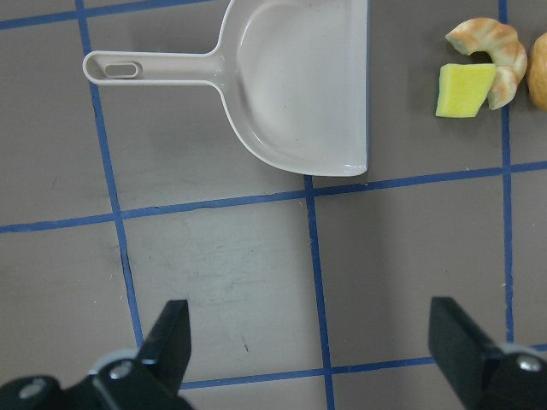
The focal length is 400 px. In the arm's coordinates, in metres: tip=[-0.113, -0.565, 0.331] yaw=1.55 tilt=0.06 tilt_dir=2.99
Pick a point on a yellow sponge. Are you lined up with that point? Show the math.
Yellow sponge: at (464, 83)
Spot straight below the gripper: (294, 194)
Gap right in the picture: about 0.188 m
Gap up in the picture: about 0.124 m
Picture right, in the arm's axes = (cos(yaw), sin(yaw)) = (cos(1.55), sin(1.55)) = (0.021, 1.000)
Picture up, in the arm's axes = (-sin(yaw), cos(yaw)) = (-1.000, 0.021)
Move = gap right * picture right + gap up * picture up = 0.188 * (0.021, 1.000) + 0.124 * (-1.000, 0.021) = (-0.120, 0.191) m
Goal = tip + move = (-0.113, -0.565) + (-0.120, 0.191) = (-0.233, -0.374) m
Distance to move = sqrt((-0.120)^2 + 0.191^2) = 0.226 m
Lined up (within 0.02 m)? 0.226 >= 0.02, so no
